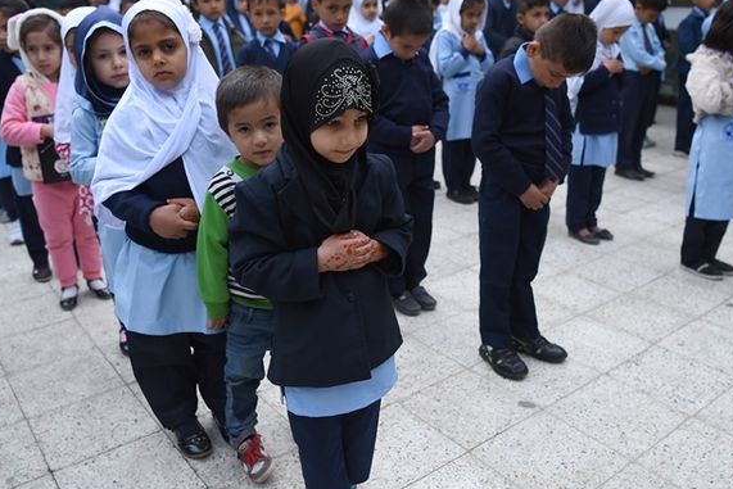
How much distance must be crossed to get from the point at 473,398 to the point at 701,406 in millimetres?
983

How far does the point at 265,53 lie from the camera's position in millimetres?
4665

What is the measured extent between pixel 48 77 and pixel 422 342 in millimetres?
2421

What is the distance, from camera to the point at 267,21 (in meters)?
4.70

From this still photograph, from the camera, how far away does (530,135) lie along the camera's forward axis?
3.01m

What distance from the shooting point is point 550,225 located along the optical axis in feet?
17.3

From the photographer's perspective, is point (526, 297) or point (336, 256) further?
point (526, 297)

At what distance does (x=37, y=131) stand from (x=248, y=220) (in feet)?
7.51

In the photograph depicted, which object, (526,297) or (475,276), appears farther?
(475,276)

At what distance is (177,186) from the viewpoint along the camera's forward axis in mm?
2297

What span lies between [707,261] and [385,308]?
10.4 feet

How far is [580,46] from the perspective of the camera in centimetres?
267

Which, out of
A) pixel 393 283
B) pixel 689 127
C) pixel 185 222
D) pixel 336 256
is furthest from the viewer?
pixel 689 127

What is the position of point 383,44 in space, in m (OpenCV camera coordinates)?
(0.09, -1.05, 3.60)

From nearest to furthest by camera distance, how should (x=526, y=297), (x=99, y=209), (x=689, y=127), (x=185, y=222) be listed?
(x=185, y=222) → (x=99, y=209) → (x=526, y=297) → (x=689, y=127)

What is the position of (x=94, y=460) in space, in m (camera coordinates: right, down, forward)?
(-1.06, 0.84, 2.69)

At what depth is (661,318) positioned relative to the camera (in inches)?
148

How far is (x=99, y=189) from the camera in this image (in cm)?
226

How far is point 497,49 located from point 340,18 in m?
2.81

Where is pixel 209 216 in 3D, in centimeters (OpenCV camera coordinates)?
(-47, -8, 207)

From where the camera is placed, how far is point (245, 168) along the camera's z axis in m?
2.12

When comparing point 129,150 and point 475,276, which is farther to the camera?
point 475,276

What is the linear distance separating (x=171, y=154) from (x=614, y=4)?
339cm
